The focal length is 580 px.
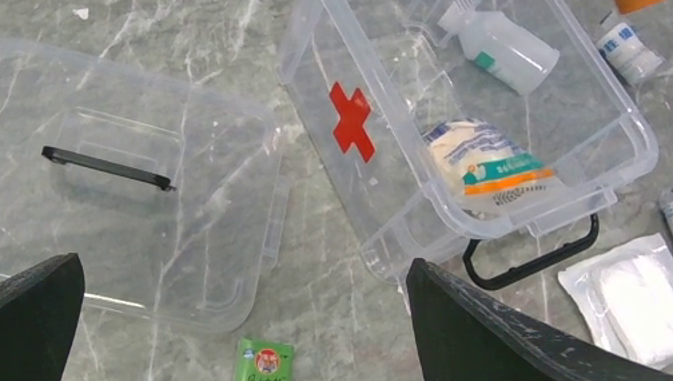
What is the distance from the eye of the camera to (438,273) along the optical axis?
5.27 inches

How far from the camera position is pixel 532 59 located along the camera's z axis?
44.9 centimetres

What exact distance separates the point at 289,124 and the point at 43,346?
1.116 feet

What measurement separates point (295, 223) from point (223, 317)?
86mm

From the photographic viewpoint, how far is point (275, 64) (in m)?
0.466

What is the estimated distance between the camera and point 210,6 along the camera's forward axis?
46.8 centimetres

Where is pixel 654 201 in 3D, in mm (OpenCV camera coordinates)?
(275, 10, 536)

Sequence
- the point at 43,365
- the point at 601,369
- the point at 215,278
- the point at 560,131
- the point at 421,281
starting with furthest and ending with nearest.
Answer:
the point at 560,131, the point at 215,278, the point at 421,281, the point at 43,365, the point at 601,369

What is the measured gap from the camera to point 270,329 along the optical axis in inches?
14.85

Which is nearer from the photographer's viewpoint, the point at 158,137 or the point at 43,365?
the point at 43,365

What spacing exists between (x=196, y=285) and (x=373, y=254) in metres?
0.128

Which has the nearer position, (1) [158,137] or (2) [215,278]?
(2) [215,278]

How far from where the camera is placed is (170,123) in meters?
0.413

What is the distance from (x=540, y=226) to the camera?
0.337m

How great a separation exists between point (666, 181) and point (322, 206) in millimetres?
329

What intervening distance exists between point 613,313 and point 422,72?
0.242 metres

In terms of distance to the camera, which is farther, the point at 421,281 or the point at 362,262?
the point at 362,262

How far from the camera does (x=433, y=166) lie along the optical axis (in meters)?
0.322

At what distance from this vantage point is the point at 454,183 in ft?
1.345

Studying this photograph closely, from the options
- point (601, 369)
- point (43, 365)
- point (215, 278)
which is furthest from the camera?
point (215, 278)

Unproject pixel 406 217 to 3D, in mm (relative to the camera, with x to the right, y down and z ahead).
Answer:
(41, 16, 356)

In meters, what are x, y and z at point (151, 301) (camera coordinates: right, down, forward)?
(-0.119, 0.072, 0.359)

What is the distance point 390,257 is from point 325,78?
129mm
